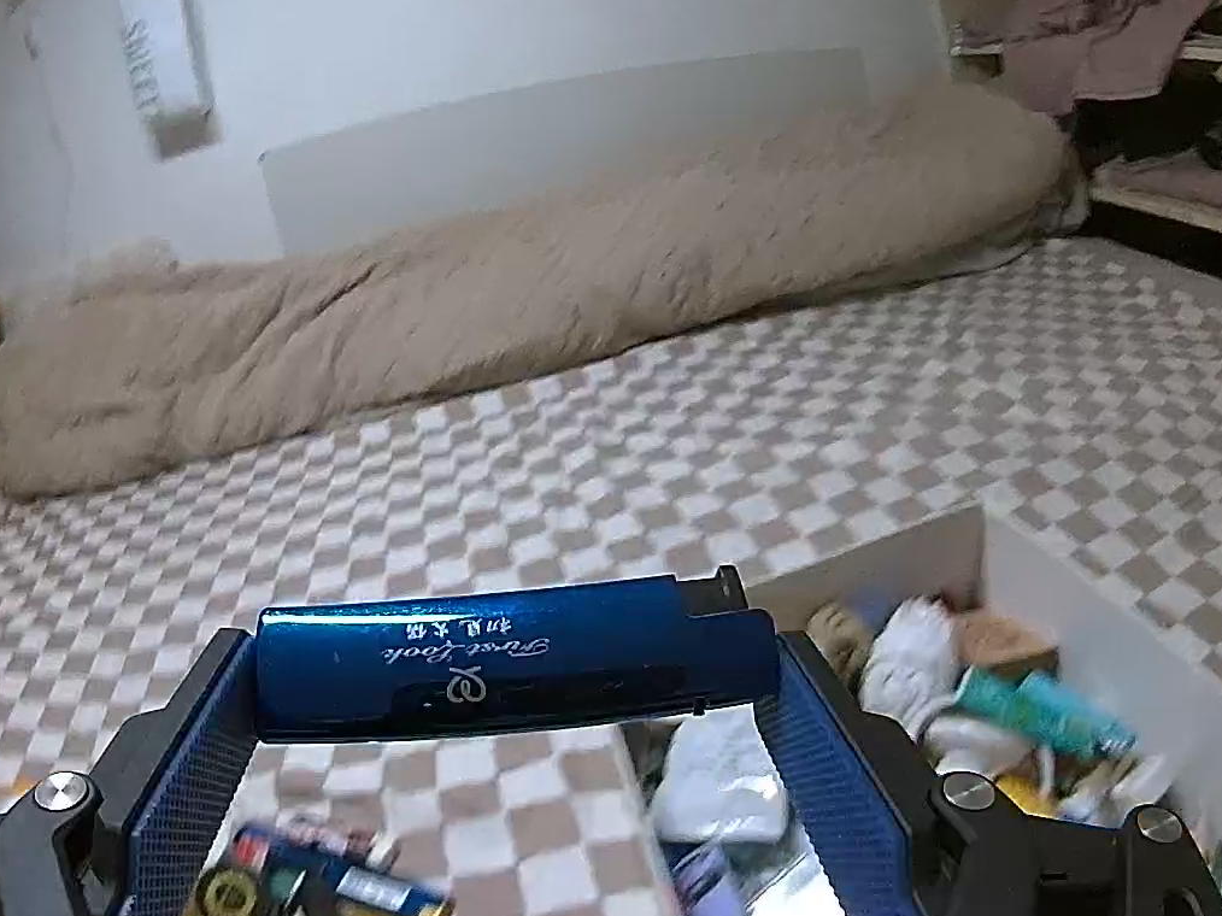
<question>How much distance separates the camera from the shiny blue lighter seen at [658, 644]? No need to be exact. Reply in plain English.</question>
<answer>The camera is 102 millimeters from the shiny blue lighter seen at [658, 644].</answer>
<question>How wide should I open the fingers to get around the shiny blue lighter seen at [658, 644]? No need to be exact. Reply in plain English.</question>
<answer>The shiny blue lighter seen at [658, 644]: about 20 millimeters.</answer>
